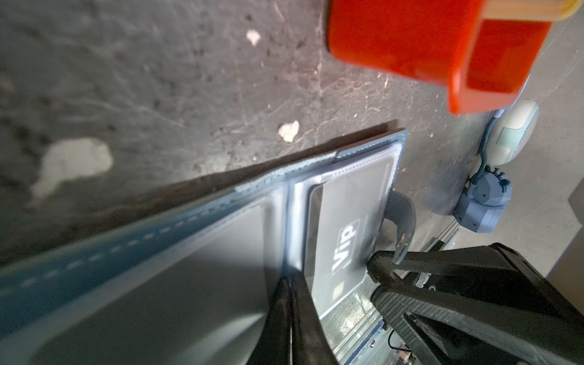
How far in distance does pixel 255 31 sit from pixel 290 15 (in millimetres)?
12

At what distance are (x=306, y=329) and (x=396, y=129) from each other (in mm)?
99

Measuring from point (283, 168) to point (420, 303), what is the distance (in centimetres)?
9.6

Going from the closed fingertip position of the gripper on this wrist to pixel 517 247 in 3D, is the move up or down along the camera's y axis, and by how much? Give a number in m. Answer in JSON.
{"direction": "down", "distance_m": 0.111}

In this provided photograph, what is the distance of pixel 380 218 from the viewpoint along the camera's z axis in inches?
4.83

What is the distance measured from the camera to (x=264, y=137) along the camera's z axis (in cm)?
6.3

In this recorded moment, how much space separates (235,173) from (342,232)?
6.1 cm

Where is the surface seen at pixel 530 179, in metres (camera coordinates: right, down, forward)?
(0.514, 0.014, 0.439)

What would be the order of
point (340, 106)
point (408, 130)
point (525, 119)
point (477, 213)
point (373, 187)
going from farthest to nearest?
point (477, 213) → point (525, 119) → point (408, 130) → point (373, 187) → point (340, 106)

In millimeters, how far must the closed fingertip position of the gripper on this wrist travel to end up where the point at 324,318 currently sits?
79

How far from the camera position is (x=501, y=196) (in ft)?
1.065

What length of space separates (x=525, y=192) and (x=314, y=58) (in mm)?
638

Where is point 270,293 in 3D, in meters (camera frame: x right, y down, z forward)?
(-0.009, 0.045, 0.082)

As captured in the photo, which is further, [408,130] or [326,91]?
[408,130]

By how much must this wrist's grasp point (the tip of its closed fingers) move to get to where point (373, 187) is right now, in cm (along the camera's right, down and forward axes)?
(4.1, -4.4, 0.7)

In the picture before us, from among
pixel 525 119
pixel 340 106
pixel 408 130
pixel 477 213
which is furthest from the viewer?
pixel 477 213

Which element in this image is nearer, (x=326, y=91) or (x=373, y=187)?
(x=326, y=91)

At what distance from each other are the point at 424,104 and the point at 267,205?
4.92 inches

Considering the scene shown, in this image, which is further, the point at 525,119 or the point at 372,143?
the point at 525,119

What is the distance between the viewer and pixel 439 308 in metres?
0.098

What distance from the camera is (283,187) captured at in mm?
70

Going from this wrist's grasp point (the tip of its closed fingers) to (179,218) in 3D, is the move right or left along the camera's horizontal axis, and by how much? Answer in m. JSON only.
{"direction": "left", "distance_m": 0.028}

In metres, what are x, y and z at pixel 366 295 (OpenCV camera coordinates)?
(0.073, 0.112, 0.200)

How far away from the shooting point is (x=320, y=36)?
63mm

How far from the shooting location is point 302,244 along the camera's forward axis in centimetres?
8.4

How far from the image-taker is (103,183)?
42 millimetres

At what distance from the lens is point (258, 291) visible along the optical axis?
7.7 centimetres
